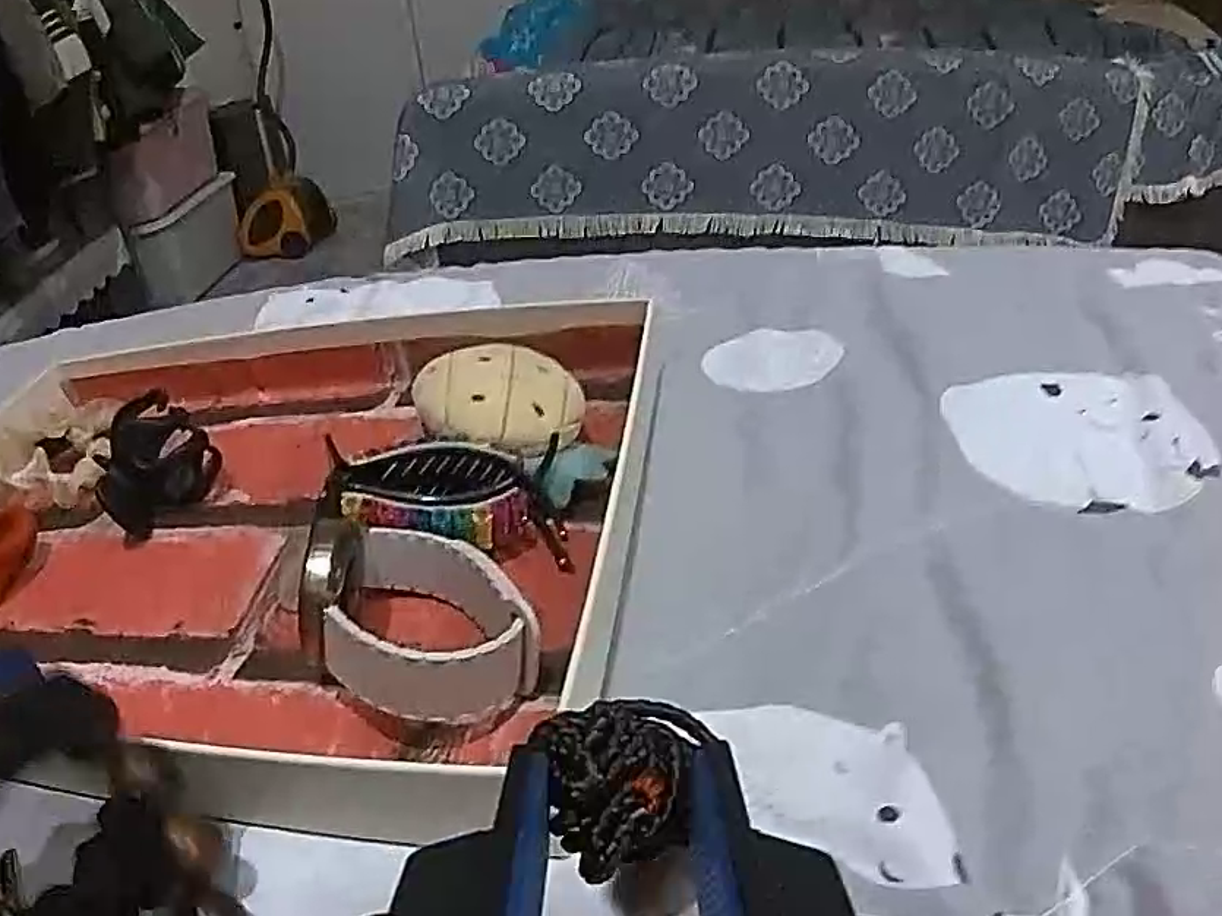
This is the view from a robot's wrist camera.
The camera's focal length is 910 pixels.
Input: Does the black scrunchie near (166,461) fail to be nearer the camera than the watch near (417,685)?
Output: yes
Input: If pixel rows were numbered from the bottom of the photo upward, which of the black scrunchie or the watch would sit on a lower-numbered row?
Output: the watch
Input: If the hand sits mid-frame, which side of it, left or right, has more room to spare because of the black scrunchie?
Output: right
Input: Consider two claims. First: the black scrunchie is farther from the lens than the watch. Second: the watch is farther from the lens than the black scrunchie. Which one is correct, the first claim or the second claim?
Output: the first claim
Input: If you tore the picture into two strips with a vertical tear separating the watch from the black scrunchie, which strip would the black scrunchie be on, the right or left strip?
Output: left
